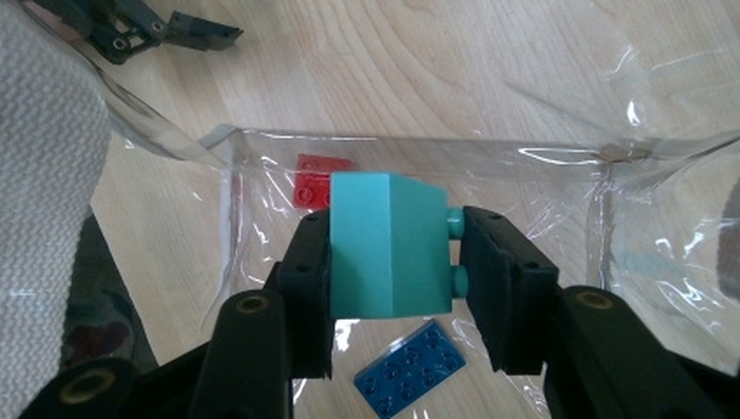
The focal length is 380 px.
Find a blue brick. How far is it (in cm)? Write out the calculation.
Pixel: (424, 360)
Edges: (393, 349), (425, 393)
Size in pixels = √((425 − 393)² + (393 − 349)²) = 54 px
Actual size ≈ 3.3 cm
Depth = focal length × actual size ÷ size in pixels = 380 × 3.3 ÷ 54 = 23.2 cm
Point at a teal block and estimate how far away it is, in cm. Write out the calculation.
Pixel: (391, 281)
Edges: (391, 173), (391, 316)
Size in pixels = 316 − 173 = 143 px
Actual size ≈ 3.2 cm
Depth = focal length × actual size ÷ size in pixels = 380 × 3.2 ÷ 143 = 8.5 cm
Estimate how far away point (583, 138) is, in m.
0.228
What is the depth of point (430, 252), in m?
0.094
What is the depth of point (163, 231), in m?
0.251
